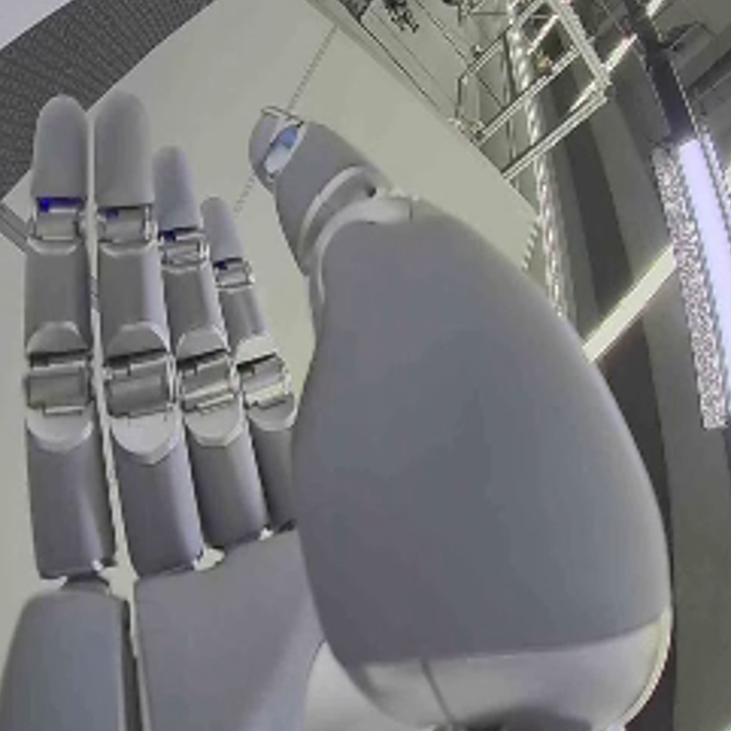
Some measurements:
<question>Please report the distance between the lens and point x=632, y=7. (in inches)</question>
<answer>Depth: 20.7 inches.</answer>
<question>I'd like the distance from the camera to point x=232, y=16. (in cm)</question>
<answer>Looks like 108.9 centimetres.</answer>
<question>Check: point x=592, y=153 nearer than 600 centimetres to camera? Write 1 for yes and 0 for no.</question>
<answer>1</answer>
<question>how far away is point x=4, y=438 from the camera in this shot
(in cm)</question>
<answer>Somewhere near 89.4 centimetres.</answer>
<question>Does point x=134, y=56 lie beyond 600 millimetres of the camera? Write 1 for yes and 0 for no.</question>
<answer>0</answer>
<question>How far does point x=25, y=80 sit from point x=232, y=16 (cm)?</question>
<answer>Looks like 116.2 centimetres.</answer>
